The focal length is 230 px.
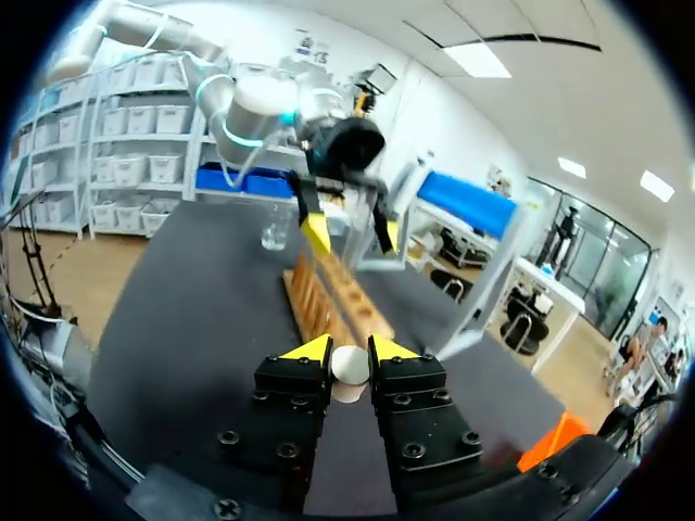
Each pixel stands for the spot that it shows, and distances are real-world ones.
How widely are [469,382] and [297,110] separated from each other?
51.7 cm

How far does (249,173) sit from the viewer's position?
192.2 cm

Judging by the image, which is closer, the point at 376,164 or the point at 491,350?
the point at 491,350

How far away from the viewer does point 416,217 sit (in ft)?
10.66

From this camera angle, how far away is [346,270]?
0.29m

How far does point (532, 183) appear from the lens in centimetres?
438.8

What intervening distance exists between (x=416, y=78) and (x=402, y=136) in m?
0.88

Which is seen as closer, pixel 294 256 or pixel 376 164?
pixel 294 256

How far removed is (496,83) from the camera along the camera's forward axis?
1812 mm

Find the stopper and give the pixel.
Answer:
[350, 368]

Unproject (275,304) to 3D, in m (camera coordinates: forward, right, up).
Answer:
(0.349, -0.124, -0.081)

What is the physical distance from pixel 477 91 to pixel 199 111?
341.3cm

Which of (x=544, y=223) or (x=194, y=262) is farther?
(x=544, y=223)

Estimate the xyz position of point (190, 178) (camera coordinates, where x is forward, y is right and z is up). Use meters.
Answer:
(1.429, -1.294, 0.604)

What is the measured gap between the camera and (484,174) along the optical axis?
3635 millimetres

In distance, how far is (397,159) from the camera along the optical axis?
2.76 metres

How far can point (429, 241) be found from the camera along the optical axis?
9.780 ft

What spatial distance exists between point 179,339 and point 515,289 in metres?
3.43
